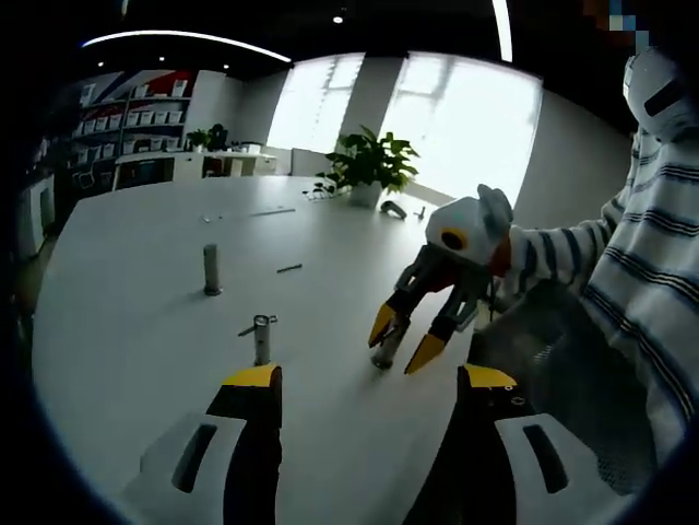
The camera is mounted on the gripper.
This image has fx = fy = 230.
**Question:** Can you tell how far the striped sleeve at (x=564, y=252) is from the camera? No need to be exact.
**Answer:** 0.23 metres.

**Question:** Estimate the distance between the camera and the spot at pixel (x=343, y=423). No need to be exact.
**Answer:** 0.17 metres.

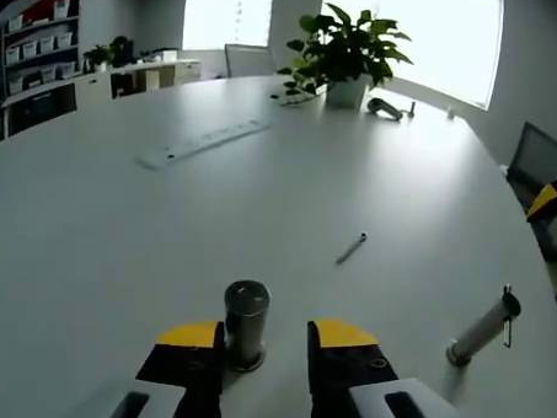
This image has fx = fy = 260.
**Question:** Can you tell how far the potted plant at (x=342, y=55) is from the camera? No need to be exact.
**Answer:** 0.69 metres.

**Question:** Estimate the distance between the camera and the spot at pixel (x=465, y=139). No need to be exact.
**Answer:** 0.83 metres.

